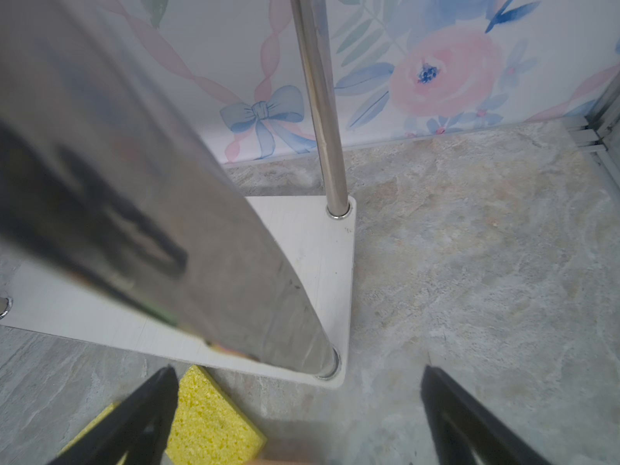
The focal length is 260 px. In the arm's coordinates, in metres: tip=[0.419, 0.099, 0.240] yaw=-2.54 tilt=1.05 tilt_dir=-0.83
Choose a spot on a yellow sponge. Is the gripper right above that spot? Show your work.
Yellow sponge: pixel (205, 417)
Where the gripper would land: (350, 401)
Gap right in the picture: about -0.159 m
Gap up in the picture: about -0.016 m
Picture right, in the arm's axes = (cos(yaw), sin(yaw)) = (cos(-2.54), sin(-2.54)) = (-0.824, -0.566)
Picture up, in the arm's axes = (-sin(yaw), cos(yaw)) = (0.566, -0.824)
Move = gap right * picture right + gap up * picture up = -0.159 * (-0.824, -0.566) + (-0.016) * (0.566, -0.824) = (0.122, 0.103) m
Goal = tip + move = (0.419, 0.099) + (0.122, 0.103) = (0.541, 0.202) m
Length of the move = sqrt(0.122^2 + 0.103^2) = 0.160 m
Lined up (within 0.02 m)? 0.160 >= 0.02, so no
